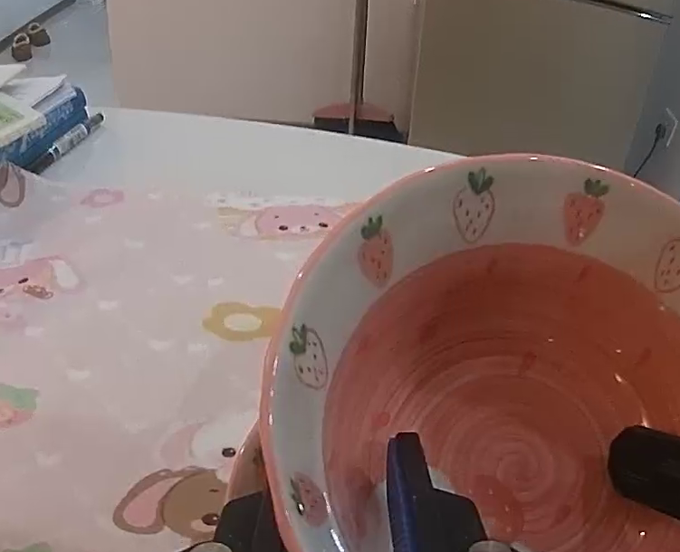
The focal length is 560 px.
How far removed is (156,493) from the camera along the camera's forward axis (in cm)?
18.3

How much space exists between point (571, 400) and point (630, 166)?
1.71 m

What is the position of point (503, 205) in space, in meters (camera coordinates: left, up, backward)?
(-0.040, 0.017, -0.130)

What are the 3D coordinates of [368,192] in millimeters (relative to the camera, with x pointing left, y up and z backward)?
(-17, 50, -328)

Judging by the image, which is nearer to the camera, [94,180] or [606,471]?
[606,471]

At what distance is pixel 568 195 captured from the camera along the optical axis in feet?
0.42

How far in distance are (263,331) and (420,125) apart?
3.339 ft

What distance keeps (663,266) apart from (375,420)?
83 mm

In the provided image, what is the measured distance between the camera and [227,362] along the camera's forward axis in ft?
0.75

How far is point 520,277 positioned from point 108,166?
0.29m

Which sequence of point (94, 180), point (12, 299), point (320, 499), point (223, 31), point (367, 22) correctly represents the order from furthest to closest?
point (223, 31), point (367, 22), point (94, 180), point (12, 299), point (320, 499)

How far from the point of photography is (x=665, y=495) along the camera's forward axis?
0.10 metres

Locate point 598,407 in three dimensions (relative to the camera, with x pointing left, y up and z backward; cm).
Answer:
(-7.2, -3.6, -14.1)

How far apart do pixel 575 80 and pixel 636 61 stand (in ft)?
0.48

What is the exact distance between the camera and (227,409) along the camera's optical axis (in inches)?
8.37

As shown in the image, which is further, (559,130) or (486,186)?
(559,130)

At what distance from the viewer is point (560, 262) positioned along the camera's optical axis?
13.7cm

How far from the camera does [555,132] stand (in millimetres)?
1136

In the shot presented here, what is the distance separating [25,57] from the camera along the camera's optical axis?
7.990 feet

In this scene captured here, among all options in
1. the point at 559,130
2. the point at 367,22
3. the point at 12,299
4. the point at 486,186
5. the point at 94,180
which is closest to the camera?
the point at 486,186

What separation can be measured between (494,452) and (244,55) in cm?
162.4

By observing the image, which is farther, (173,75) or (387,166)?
(173,75)

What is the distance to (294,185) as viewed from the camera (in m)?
0.33
